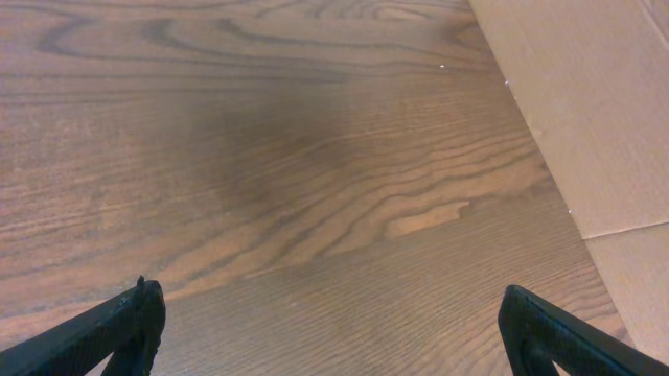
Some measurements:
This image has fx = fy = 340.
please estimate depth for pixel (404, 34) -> around 0.47 meters
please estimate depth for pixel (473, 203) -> around 0.41 meters
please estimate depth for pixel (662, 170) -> around 0.37 meters
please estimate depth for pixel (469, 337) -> around 0.35 meters
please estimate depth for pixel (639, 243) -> around 0.40 meters
